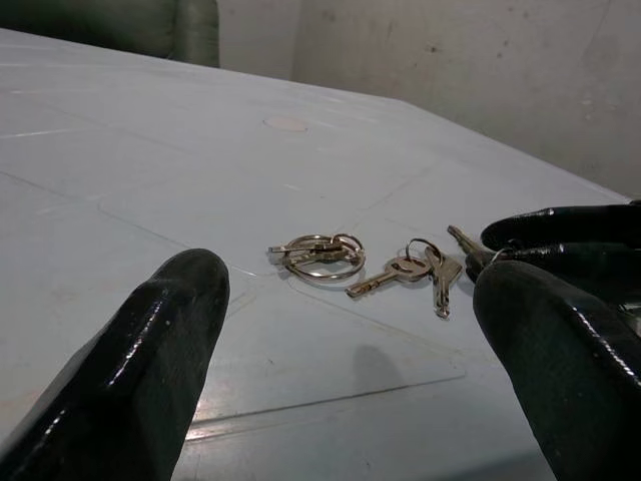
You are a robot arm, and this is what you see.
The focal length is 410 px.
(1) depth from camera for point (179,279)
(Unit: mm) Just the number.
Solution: 79
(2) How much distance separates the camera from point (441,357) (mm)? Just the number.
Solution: 165
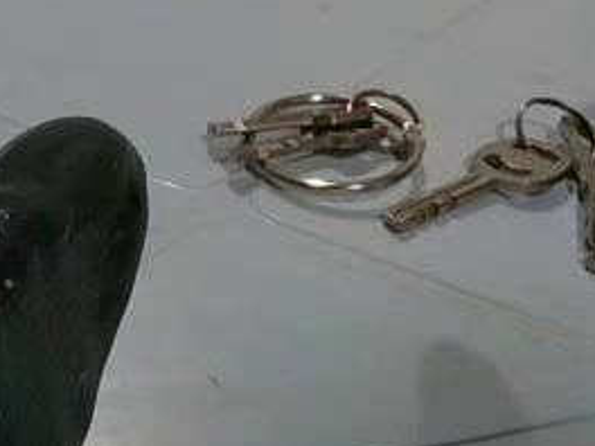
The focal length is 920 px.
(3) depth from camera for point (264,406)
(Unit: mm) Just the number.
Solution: 147
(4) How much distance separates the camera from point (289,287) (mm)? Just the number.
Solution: 172
